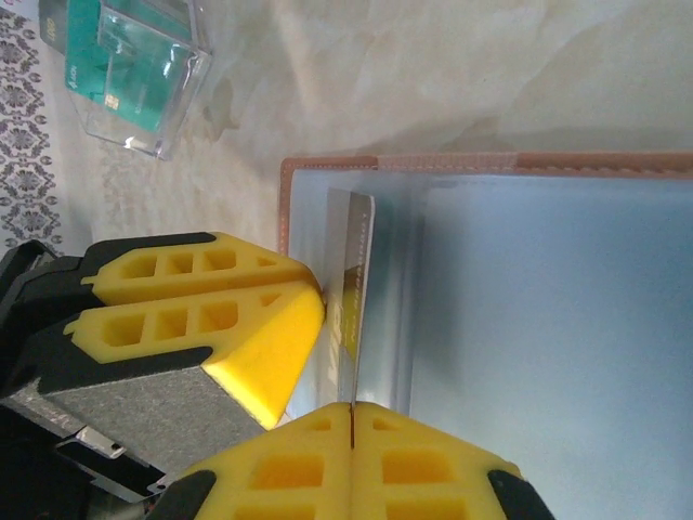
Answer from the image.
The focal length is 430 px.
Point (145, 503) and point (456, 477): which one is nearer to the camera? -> That's point (456, 477).
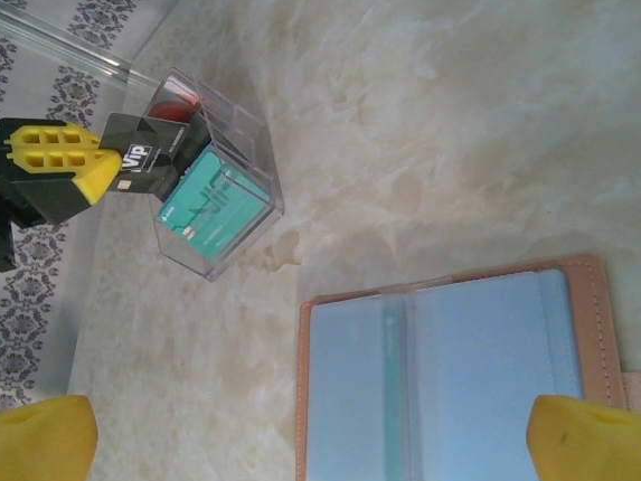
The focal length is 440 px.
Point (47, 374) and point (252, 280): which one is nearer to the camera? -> That's point (252, 280).
